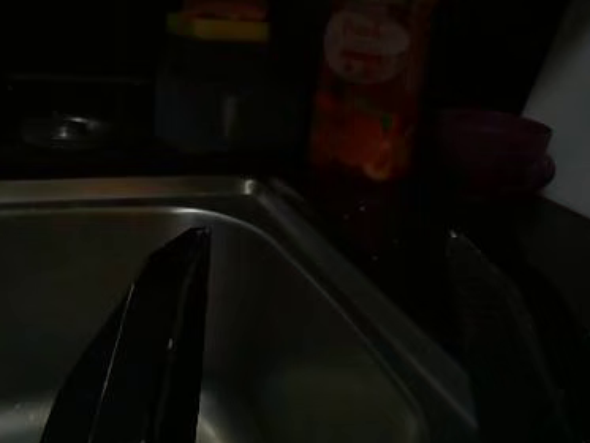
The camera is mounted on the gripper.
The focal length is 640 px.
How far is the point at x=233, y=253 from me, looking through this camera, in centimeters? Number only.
54.1

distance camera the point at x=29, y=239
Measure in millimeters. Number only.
505

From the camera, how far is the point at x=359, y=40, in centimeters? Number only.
52.4

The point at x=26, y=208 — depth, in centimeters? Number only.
50.0

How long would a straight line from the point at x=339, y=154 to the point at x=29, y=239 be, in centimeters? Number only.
26.5

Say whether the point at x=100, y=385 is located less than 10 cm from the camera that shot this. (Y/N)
Y

